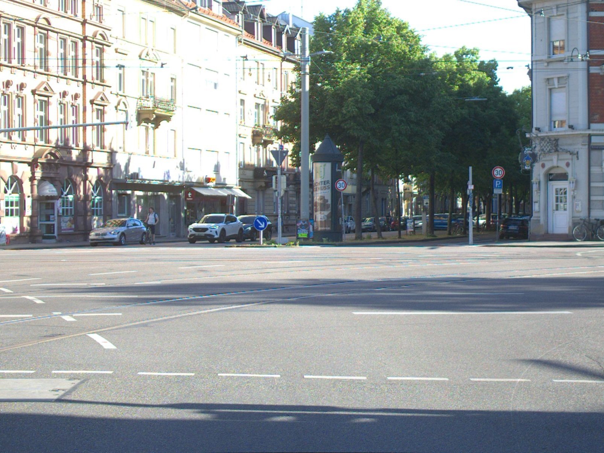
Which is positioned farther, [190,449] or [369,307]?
[369,307]

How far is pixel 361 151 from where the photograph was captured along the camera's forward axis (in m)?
74.8

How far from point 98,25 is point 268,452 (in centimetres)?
6792

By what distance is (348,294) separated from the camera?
66.2ft

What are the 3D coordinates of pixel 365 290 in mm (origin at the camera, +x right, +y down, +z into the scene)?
(1042, 1039, 21023)

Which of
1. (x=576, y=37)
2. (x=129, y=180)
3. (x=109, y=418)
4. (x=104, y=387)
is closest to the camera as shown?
(x=109, y=418)

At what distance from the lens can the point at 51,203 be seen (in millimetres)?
69612

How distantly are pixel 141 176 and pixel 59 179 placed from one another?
10536 mm

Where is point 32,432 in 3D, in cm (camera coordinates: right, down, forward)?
(-170, 129, 816)

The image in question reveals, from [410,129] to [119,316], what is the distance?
53.2 metres

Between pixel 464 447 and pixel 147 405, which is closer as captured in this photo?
pixel 464 447

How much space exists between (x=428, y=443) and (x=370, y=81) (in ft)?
198

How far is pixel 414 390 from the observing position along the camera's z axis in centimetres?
1030

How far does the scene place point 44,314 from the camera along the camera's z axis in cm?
1654

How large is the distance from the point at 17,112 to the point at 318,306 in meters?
50.1

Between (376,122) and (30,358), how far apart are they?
57.4m

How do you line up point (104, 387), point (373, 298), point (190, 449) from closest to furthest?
point (190, 449) < point (104, 387) < point (373, 298)

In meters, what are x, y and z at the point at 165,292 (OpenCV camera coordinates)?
(-2.15, 1.03, 20.30)

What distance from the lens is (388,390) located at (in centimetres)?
1047

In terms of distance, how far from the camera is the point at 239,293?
20.3m

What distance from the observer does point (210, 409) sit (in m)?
9.23

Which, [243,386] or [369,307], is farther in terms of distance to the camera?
[369,307]

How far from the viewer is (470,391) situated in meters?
10.5
